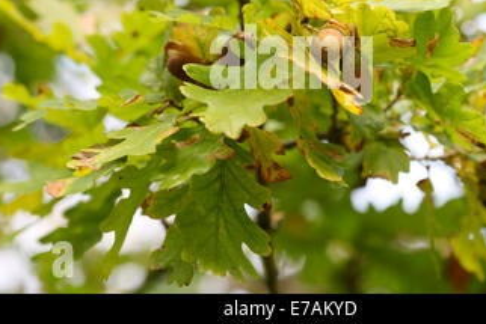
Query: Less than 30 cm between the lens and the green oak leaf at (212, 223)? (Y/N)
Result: N
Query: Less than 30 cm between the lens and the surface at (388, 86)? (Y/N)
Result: N
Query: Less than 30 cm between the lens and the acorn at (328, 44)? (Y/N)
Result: N
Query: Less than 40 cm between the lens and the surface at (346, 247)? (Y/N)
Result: N
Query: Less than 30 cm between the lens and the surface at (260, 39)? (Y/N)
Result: N
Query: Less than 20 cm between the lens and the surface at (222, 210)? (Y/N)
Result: N
